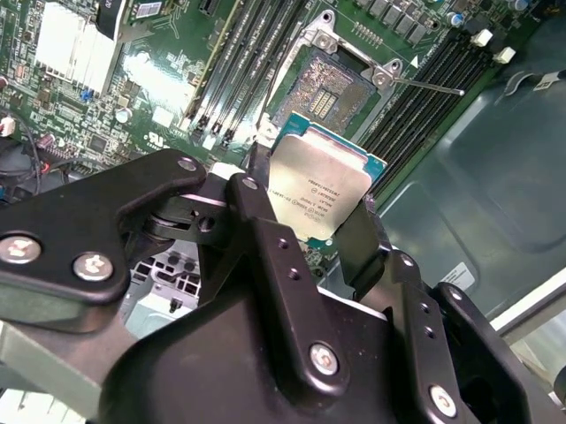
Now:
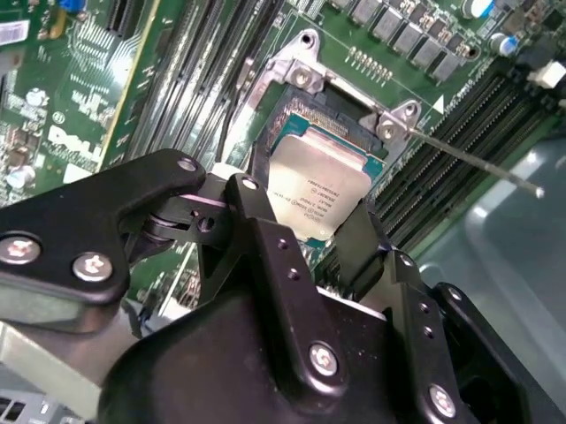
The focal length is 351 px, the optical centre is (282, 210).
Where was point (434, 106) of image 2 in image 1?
[411, 62]
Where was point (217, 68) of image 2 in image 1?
[267, 37]
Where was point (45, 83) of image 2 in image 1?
[149, 47]
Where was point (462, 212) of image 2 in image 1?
[434, 142]
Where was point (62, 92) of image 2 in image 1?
[160, 53]
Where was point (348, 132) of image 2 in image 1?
[353, 81]
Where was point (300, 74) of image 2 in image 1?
[322, 40]
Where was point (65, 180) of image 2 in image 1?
[153, 119]
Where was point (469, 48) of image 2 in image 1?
[432, 22]
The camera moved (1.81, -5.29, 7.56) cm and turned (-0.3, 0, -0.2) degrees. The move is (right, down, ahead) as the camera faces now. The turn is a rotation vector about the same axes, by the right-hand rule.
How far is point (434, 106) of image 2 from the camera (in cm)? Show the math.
Match in image 1: (411, 62)
Lens distortion: small
Without the rotation = (411, 62) rotated by (0.3, 0, 0.2) degrees = (412, 60)
Disparity in y = 60 − 106 = -46 px
Pixels from centre = 60 − 210 = -150 px
Depth = (focal length × move down − pixels from centre × move ahead) / disparity = (351 × (-5.29) − (-150) × 7.56) / (-46) = (-1856.79 − (-1134)) / (-46) = -722.79 / (-46) = 15.7 cm
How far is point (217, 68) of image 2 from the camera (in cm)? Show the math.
Match in image 1: (267, 37)
Lens distortion: small
Without the rotation = (267, 37) rotated by (0.3, 0, 0.2) degrees = (268, 35)
Disparity in x = 268 − 217 = 51 px
Pixels from centre = 268 − 282 = -14 px
Depth = (focal length × move right − pixels from centre × move ahead) / disparity = (351 × 1.81 − (-14) × 7.56) / 51 = (635.31 − (-105.84)) / 51 = 741.15 / 51 = 14.5 cm
